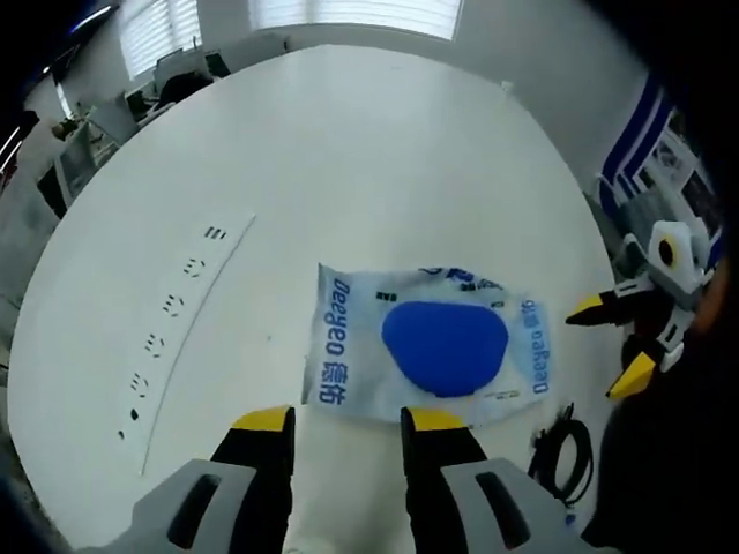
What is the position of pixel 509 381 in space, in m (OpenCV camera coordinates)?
(0.134, 0.081, 0.180)

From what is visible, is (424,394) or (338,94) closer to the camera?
(424,394)

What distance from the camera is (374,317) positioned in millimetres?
188

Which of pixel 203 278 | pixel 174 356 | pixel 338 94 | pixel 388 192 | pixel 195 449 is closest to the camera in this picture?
pixel 195 449

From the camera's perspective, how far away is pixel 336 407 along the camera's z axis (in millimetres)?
163

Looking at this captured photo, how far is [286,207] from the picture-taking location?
0.826 feet

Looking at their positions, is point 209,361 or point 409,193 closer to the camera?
point 209,361

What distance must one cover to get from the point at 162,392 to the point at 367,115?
0.488m

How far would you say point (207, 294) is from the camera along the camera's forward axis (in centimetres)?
20.9

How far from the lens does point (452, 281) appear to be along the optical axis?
204 millimetres

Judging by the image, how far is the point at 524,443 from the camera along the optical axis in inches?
6.19

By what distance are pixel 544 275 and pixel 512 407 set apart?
0.516ft

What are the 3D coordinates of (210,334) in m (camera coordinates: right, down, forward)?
(-0.138, 0.039, 0.194)

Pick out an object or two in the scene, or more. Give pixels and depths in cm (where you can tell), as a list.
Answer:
- cable [562, 447]
- white table [346, 162]: 28.5 cm

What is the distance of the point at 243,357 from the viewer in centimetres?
18.7

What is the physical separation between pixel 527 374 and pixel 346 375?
0.549ft

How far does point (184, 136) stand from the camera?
351mm

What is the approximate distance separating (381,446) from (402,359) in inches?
2.84
